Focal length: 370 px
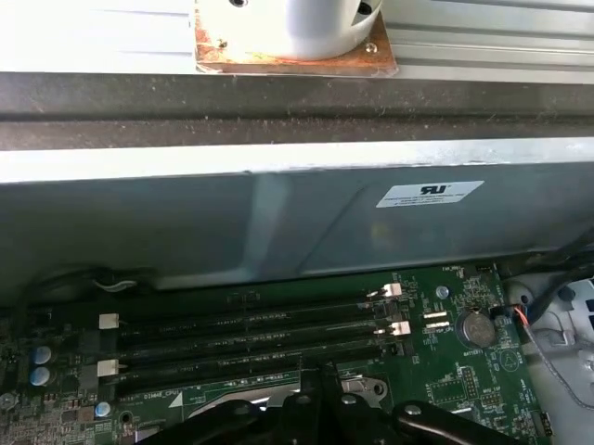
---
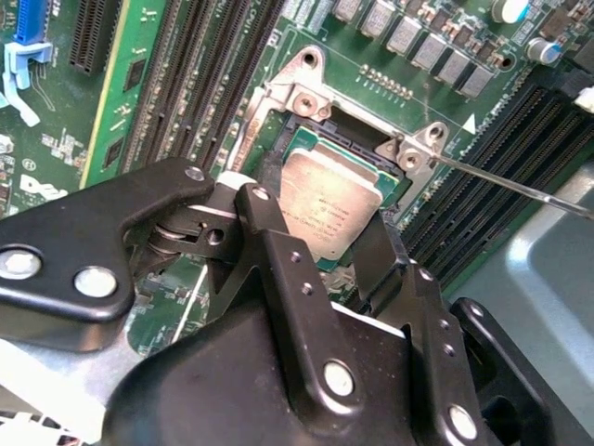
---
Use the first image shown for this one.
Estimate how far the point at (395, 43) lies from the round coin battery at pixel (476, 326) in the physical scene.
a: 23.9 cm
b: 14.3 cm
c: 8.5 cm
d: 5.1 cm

a

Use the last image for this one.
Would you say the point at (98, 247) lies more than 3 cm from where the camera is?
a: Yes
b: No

a

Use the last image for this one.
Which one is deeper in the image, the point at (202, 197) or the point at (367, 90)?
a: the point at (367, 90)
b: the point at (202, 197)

a

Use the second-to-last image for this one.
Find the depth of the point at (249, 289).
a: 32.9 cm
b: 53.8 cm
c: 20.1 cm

c

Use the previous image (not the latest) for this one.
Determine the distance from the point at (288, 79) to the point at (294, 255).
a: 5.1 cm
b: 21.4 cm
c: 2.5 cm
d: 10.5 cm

d

